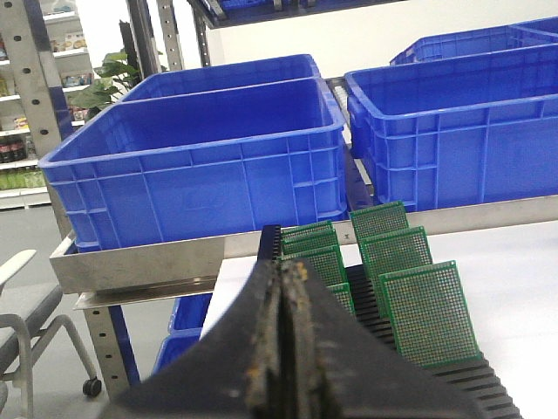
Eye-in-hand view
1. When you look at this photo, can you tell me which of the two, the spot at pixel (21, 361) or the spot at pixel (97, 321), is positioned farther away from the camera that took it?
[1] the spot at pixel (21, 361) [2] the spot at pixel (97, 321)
[1] the spot at pixel (21, 361)
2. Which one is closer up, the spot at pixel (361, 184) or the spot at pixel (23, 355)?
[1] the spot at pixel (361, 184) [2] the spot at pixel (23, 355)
[1] the spot at pixel (361, 184)
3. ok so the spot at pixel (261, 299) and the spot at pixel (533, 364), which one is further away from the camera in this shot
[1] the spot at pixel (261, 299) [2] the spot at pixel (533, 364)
[2] the spot at pixel (533, 364)
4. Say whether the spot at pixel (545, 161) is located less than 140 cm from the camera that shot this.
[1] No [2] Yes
[2] Yes
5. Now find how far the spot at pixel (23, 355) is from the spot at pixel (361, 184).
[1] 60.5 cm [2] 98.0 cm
[2] 98.0 cm
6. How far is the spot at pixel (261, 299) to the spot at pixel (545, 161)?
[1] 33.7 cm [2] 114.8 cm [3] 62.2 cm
[3] 62.2 cm
